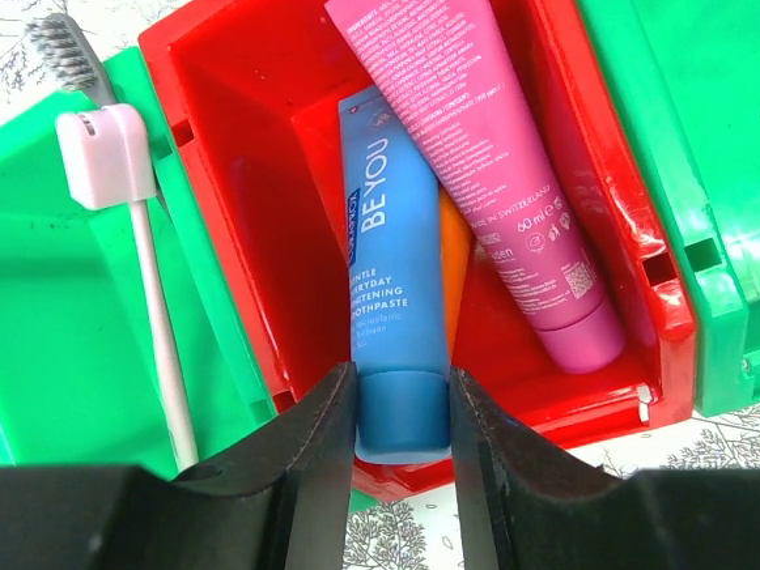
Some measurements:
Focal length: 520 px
Q: What's the straight-line gap from fingertip to the bin at (725, 86)? A rough figure will do. Reply in plain English.
A: From the fingertips, the distance to the bin at (725, 86) comes to 16 cm.
Q: Gripper needs to go left or right to reach the toothbrush at (71, 60)? Reply in plain English.
A: Relative to the end effector, the toothbrush at (71, 60) falls on the left.
Q: How far are the tips of the gripper jaws from the pink tube at (434, 54)? A rough figure will do. Reply in plain English.
A: Distance from the claw tips to the pink tube at (434, 54) is estimated at 10 cm.
Q: How far ahead of your fingertips is the toothbrush at (71, 60), counting only the way the gripper faces? A rough figure will do. Reply in plain English.
A: Along the gripper's pointing direction, the toothbrush at (71, 60) lies ahead of the fingertips by 7 cm.
